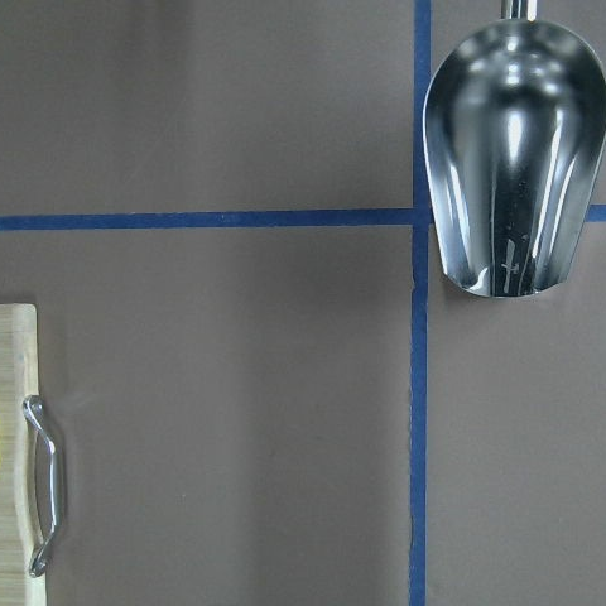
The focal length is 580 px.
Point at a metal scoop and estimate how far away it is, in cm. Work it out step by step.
Location: (516, 100)
Edges: (426, 148), (601, 148)
Apparent span = 601 - 426 = 175 px
Real span ~ 9.2 cm
Distance = focal length * real span / apparent span = 580 * 9.2 / 175 = 30.5 cm
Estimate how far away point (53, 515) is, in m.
0.391
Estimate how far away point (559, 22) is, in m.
0.344
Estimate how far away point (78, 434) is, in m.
0.393
